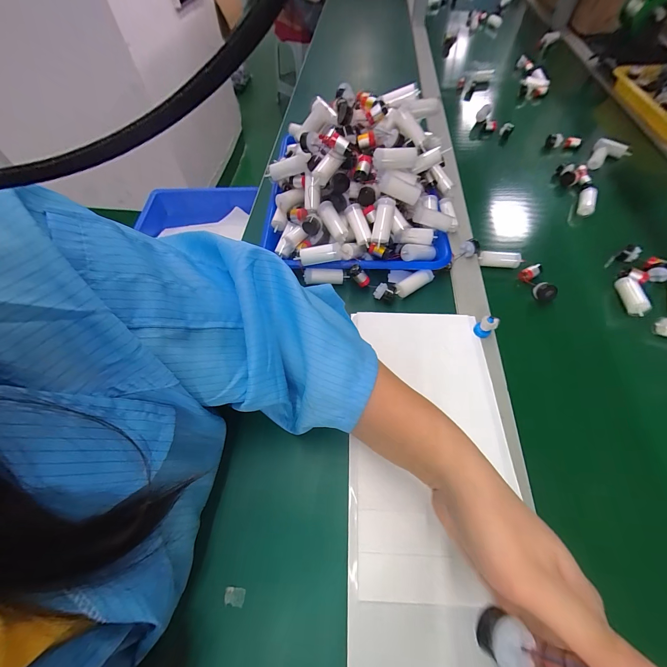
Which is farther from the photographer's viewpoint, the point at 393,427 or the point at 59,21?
the point at 59,21

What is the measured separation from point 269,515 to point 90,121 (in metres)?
1.469

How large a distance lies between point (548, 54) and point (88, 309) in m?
1.324

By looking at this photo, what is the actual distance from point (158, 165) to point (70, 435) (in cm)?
151.2

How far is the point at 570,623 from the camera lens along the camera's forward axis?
0.132 metres

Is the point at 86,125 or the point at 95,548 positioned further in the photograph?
the point at 86,125

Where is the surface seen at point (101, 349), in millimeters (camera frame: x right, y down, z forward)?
(-123, 8, 161)

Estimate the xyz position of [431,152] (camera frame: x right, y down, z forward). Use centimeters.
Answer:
(13.1, -24.2, 40.5)

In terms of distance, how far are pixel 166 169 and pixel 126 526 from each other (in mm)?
1514

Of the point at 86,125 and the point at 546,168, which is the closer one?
the point at 546,168

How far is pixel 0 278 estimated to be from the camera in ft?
0.443

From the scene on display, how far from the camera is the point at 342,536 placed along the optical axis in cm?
31.5

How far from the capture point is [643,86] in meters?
0.689

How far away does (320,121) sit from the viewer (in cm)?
38.0

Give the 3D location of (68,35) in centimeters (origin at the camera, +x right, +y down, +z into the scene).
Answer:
(-78.4, -88.2, 89.4)

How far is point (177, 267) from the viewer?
0.219 meters

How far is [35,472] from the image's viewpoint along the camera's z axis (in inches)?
5.29

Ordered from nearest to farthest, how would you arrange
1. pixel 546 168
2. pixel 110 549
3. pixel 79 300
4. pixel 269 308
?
pixel 79 300 < pixel 110 549 < pixel 269 308 < pixel 546 168

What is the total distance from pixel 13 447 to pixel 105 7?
4.108 feet

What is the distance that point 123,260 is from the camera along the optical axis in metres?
0.184

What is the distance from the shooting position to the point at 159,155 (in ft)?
4.168

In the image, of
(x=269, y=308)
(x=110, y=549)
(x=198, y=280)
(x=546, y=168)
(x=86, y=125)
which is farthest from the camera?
(x=86, y=125)

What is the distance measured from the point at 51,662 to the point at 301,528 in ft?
0.675
